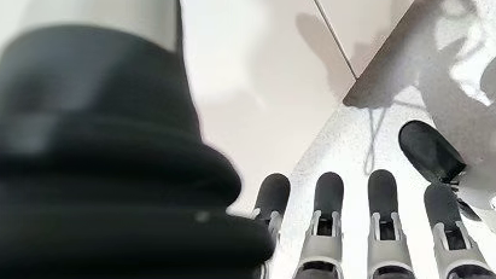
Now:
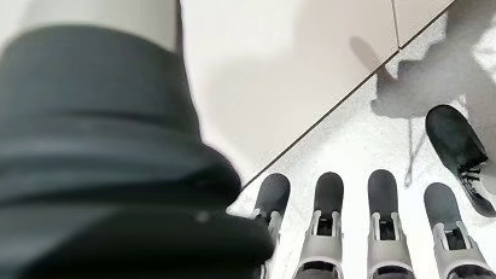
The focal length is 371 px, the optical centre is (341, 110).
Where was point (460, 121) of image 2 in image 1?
[431, 133]
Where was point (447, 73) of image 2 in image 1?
[408, 88]
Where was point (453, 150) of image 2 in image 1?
[429, 164]
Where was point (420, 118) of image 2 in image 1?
[393, 139]
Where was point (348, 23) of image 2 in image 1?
[300, 77]
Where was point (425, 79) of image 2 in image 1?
[388, 99]
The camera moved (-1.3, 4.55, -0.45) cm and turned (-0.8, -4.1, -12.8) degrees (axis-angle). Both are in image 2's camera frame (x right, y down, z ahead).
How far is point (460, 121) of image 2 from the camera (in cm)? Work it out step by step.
Same point in image 1: (431, 133)
Lens distortion: small
With the camera's turn undone = (431, 133) rotated by (0.8, 4.1, 12.8) degrees = (452, 151)
Shift in y = 151 - 121 = 30 px
Pixels from centre = 151 - 110 = 41 px
Depth = (focal length * move down - pixels from centre * move ahead) / shift = (371 * 4.55 - 41 * (-0.45)) / 30 = (1688.05 - (-18.45)) / 30 = 1706.5 / 30 = 56.9 cm
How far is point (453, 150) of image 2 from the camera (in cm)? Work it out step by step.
Same point in image 1: (429, 164)
Lens distortion: small
With the camera's turn undone = (429, 164) rotated by (0.8, 4.1, 12.8) degrees = (443, 181)
Shift in y = 181 - 150 = 31 px
Pixels from centre = 181 - 110 = 71 px
Depth = (focal length * move down - pixels from centre * move ahead) / shift = (371 * 4.55 - 71 * (-0.45)) / 31 = (1688.05 - (-31.95)) / 31 = 1720 / 31 = 55.5 cm
